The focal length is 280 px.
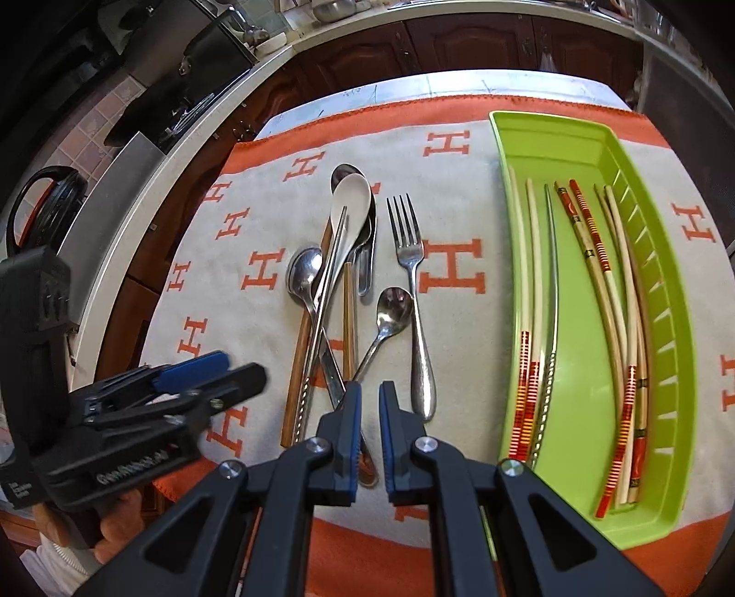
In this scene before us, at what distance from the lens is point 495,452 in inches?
5.11

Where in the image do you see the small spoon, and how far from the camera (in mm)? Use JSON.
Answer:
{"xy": [393, 307], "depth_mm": 178}

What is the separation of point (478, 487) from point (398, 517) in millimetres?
99

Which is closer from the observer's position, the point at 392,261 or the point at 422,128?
the point at 392,261

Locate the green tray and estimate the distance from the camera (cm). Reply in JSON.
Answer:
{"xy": [573, 152], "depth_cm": 16.4}

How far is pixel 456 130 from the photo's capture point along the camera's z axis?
234 mm

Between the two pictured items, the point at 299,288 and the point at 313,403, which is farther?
the point at 299,288

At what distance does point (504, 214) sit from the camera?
0.595 feet

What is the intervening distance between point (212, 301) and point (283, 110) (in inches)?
24.88

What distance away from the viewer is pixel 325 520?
144mm

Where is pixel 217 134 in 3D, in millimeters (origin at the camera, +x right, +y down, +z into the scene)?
(-302, -366, 416)

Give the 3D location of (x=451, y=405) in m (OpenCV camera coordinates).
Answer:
(0.047, 0.051, 0.149)

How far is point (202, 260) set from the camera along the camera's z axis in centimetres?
30.0

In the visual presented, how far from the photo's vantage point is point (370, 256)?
20.0 cm

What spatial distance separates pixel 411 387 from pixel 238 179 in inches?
15.05

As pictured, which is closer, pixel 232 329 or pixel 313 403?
pixel 313 403

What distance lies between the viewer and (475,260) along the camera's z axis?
6.97 inches

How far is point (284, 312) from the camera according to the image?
8.57 inches

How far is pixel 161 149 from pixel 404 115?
1.611 feet

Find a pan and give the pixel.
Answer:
[183, 106]
